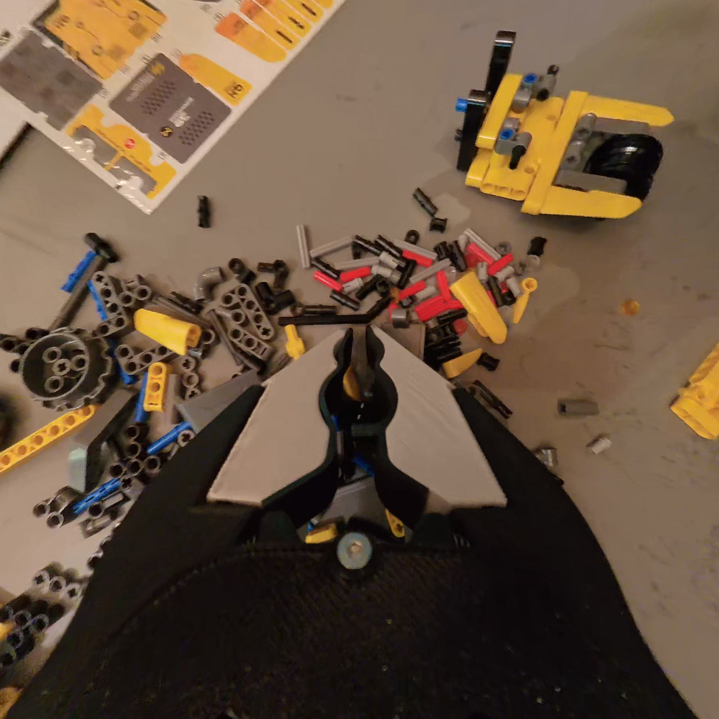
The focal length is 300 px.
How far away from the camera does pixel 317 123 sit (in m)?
0.168

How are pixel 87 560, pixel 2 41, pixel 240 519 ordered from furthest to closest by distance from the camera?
pixel 2 41
pixel 87 560
pixel 240 519

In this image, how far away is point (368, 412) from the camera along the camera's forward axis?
0.148 metres

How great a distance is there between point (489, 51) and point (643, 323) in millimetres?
178

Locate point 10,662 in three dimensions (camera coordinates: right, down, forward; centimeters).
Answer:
(-15.0, 13.0, 13.0)

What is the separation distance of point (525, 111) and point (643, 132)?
54 millimetres

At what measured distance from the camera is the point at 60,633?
13.8cm

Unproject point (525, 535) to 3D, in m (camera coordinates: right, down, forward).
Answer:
(0.032, 0.034, 0.058)

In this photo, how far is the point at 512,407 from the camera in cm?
15.6

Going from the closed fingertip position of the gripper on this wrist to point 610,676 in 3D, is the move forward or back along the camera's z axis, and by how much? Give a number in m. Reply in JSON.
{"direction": "back", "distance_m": 0.113}

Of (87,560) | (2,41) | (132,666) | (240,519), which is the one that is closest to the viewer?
(132,666)

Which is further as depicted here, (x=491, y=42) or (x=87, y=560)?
(x=491, y=42)

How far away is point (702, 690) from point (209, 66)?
0.406 m

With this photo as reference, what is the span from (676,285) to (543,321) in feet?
0.254

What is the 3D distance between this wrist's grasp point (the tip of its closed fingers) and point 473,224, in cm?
8.7

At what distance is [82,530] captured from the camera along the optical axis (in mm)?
136

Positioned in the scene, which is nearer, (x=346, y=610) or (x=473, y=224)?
(x=346, y=610)

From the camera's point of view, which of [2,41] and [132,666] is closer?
[132,666]

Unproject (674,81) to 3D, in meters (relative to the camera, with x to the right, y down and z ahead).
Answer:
(0.184, -0.163, 0.177)

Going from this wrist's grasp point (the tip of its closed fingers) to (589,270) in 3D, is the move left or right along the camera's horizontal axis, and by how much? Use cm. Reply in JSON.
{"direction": "right", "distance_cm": 12.5}

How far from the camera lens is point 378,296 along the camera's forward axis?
158 mm

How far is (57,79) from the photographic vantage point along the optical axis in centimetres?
16.2

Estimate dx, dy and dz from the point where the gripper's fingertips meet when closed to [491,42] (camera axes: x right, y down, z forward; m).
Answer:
(0.077, -0.171, 0.024)

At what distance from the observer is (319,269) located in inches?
6.14

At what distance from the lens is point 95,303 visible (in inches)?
6.05

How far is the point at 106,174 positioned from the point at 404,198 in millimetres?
160

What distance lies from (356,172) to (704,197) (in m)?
0.196
